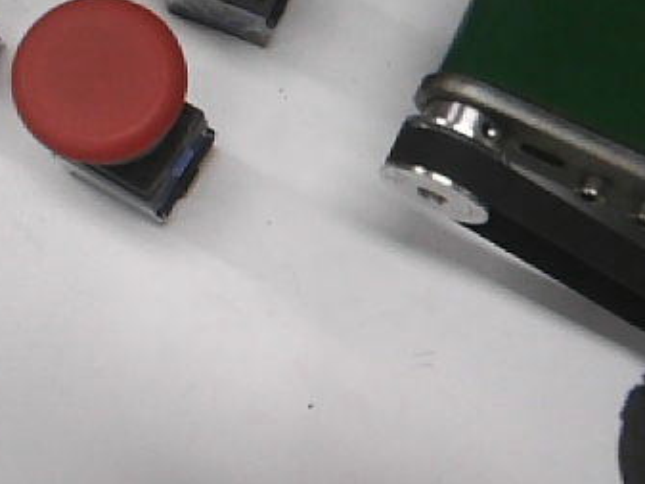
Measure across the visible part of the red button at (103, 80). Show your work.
Real span ~ 3.8 cm
Endpoints: (12, 80), (186, 80)
Apparent span = 186 - 12 = 174 px
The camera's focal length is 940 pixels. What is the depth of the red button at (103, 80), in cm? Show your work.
Distance = focal length * real span / apparent span = 940 * 3.8 / 174 = 20.5 cm
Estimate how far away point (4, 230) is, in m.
0.271
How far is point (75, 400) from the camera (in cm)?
26.3
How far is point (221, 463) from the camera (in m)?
0.261
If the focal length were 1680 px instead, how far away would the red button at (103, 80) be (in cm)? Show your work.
Distance = focal length * real span / apparent span = 1680 * 3.8 / 174 = 36.7 cm
